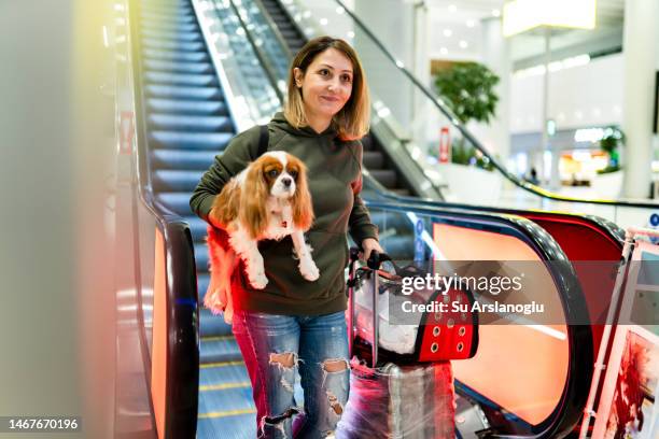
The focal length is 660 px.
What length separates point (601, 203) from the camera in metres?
5.40

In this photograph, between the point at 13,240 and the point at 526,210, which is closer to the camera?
the point at 13,240

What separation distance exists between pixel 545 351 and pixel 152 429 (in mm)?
1983

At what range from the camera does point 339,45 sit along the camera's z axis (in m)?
2.07

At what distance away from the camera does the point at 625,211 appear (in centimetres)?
590

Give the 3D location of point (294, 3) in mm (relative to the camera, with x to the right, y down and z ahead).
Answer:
(-617, -3803, 11680)

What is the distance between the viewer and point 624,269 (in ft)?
8.54

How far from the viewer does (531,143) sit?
89.2 feet

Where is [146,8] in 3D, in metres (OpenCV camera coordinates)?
(-3.15, -3.65, 11.44)

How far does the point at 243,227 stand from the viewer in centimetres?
186

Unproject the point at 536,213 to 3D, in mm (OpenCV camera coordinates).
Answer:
(1334, -38, 4266)

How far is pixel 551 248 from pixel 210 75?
7.29 m

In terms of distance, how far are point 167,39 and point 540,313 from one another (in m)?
8.82

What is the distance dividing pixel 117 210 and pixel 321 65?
2649 millimetres

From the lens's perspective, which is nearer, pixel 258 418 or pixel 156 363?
pixel 258 418

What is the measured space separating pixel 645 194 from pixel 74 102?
36.7 feet

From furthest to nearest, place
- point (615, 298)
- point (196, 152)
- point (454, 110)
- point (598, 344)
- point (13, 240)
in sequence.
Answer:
1. point (454, 110)
2. point (196, 152)
3. point (598, 344)
4. point (13, 240)
5. point (615, 298)

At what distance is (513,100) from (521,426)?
24.7 m

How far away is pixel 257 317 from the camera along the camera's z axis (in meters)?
2.03

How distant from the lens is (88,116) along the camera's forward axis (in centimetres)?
352

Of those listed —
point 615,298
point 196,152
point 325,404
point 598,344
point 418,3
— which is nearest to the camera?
point 325,404

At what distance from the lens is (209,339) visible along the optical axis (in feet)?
15.7

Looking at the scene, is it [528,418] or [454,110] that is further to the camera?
[454,110]
